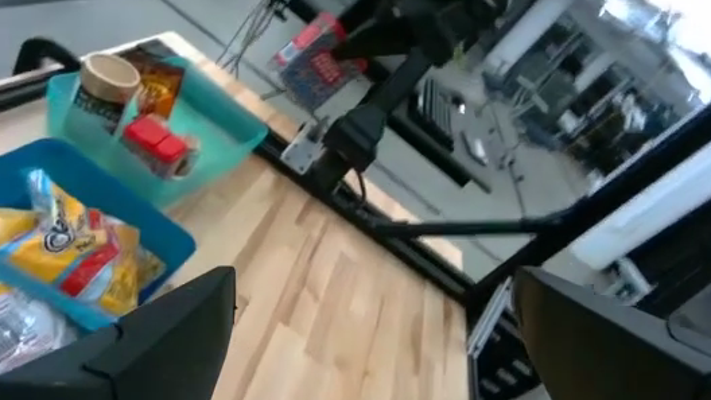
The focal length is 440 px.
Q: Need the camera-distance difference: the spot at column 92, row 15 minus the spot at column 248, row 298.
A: The spot at column 92, row 15 is farther by 65.7 inches.
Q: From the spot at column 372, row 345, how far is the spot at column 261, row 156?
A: My estimate is 14.3 inches.
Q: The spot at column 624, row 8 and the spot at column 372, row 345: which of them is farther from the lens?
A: That would be the spot at column 624, row 8.
